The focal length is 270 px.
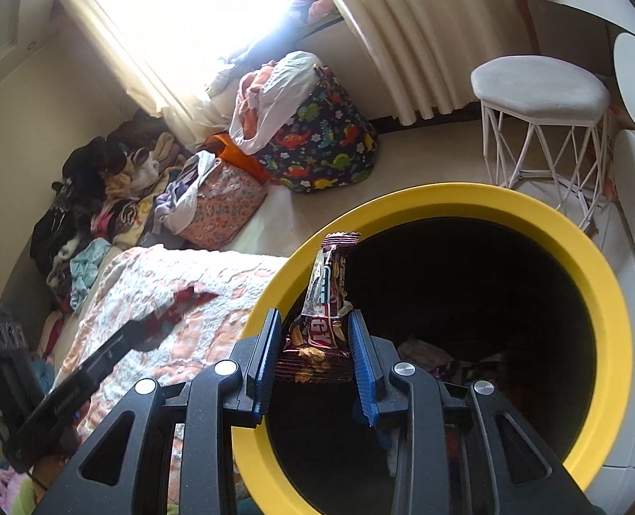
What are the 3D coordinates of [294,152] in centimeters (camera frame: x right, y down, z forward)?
(-9.1, -42.7, 103.3)

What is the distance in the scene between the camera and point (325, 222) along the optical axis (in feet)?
3.712

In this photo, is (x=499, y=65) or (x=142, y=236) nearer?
(x=499, y=65)

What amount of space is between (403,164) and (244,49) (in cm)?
105.8

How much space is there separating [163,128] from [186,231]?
87.4 cm

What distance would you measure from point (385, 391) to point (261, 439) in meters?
0.130

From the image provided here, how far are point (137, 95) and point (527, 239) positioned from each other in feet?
7.342

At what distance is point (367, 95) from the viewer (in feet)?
3.590

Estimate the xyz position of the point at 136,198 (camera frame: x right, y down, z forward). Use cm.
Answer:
(-121.0, -39.0, 147.6)

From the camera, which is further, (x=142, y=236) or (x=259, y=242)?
(x=142, y=236)

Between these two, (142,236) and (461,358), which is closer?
(461,358)

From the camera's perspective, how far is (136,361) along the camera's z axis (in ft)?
1.047

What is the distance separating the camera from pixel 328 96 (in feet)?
3.049

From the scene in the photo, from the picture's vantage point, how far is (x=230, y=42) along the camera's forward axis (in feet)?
4.301

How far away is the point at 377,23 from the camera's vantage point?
2.276ft

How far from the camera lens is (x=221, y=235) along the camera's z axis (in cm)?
142.2

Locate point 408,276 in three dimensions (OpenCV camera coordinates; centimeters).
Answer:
(8.5, 1.8, 24.1)

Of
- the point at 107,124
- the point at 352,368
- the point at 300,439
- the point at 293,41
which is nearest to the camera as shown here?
the point at 352,368

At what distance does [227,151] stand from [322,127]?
0.710 m

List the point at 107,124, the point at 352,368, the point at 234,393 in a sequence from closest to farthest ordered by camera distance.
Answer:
the point at 234,393 < the point at 352,368 < the point at 107,124

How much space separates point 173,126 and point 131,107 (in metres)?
0.618

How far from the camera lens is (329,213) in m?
1.150

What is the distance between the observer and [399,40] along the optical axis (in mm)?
724
